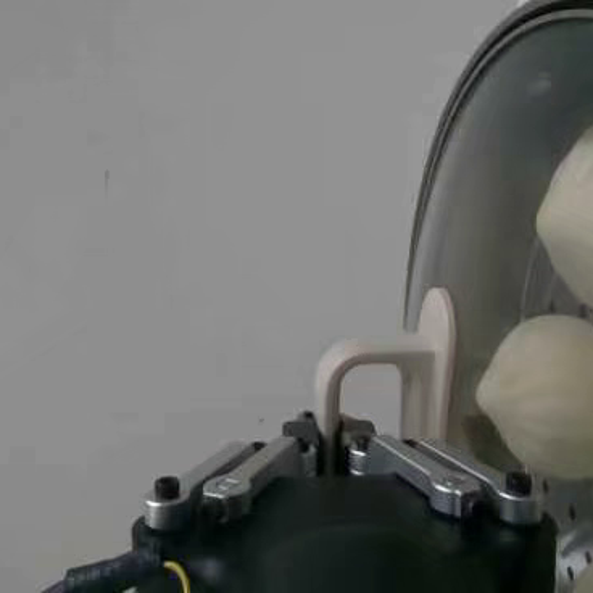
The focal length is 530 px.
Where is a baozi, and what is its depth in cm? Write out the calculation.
Location: (548, 392)
Edge pixels: (550, 316), (550, 476)
Apparent size = 476 - 316 = 160 px
Actual size ≈ 7.7 cm
Depth = focal length · actual size / apparent size = 530 · 7.7 / 160 = 25.5 cm
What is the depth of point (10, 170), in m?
0.476
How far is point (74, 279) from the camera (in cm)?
48.6
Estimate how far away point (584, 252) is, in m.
0.183
